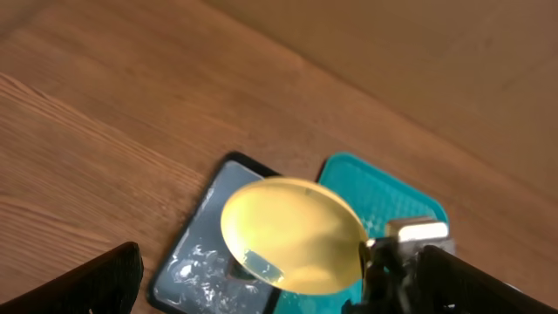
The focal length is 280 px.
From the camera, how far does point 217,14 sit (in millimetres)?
664

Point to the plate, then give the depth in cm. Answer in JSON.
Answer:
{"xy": [292, 230], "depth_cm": 36.1}

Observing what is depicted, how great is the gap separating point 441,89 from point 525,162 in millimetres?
298

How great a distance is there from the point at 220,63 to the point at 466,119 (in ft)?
1.889

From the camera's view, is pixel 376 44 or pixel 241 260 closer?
pixel 241 260

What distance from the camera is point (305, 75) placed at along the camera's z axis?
0.670 meters

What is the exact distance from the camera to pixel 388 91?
0.674 meters

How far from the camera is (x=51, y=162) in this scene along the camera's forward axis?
0.455m

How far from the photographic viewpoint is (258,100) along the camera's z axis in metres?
0.608

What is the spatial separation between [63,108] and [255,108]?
0.344 m

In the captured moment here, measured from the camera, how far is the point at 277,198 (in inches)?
13.34

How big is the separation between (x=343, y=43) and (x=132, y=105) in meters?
0.452

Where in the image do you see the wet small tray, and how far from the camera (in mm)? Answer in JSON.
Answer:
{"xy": [196, 262], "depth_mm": 455}

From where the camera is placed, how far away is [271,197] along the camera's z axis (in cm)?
33.9

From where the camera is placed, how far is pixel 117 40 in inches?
22.37

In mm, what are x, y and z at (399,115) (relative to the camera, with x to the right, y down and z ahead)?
(299, -105, 706)

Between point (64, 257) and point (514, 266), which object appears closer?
point (64, 257)

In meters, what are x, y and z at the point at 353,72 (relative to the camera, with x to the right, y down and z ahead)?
(0.174, -0.202, 0.673)

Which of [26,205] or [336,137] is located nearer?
[26,205]
